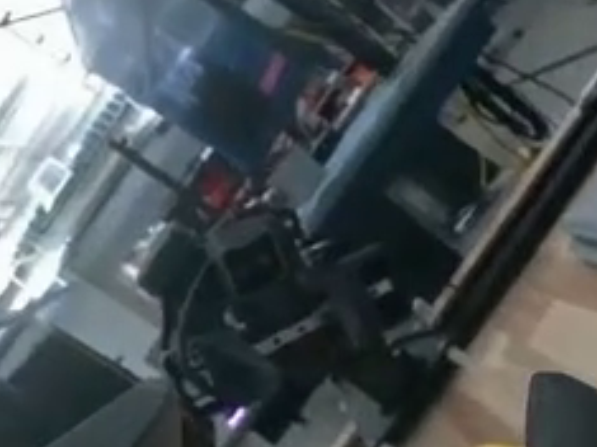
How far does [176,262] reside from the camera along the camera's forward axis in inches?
25.44

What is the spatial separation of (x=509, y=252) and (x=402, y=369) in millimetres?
148

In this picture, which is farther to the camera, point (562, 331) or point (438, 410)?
point (438, 410)

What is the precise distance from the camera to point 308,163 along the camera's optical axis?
1362 mm

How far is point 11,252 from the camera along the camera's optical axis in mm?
4339

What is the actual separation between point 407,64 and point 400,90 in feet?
0.364

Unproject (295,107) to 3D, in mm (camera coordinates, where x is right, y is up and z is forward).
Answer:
(-5, 168, 1222)

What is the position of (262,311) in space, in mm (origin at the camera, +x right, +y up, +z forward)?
(-27, -65, 609)

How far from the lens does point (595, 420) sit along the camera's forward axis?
0.089m

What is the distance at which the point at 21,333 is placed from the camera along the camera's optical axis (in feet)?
14.390

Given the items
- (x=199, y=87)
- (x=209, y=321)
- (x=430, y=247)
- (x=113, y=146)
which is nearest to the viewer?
(x=209, y=321)

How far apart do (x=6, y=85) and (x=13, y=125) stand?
0.211 m

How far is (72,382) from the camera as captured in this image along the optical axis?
179.09 inches

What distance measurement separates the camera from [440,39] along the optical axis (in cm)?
129.8

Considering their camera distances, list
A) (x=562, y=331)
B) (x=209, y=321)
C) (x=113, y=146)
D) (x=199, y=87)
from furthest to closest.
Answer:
(x=113, y=146) > (x=199, y=87) > (x=209, y=321) > (x=562, y=331)

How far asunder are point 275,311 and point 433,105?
0.735m

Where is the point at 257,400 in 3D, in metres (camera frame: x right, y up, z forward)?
(-0.028, -0.121, 0.559)

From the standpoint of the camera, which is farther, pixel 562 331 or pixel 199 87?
pixel 199 87

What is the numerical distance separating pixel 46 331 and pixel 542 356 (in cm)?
413.0

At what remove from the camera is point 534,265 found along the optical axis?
736 millimetres

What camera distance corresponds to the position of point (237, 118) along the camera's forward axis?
1.305 metres

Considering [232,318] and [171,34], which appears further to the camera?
[171,34]
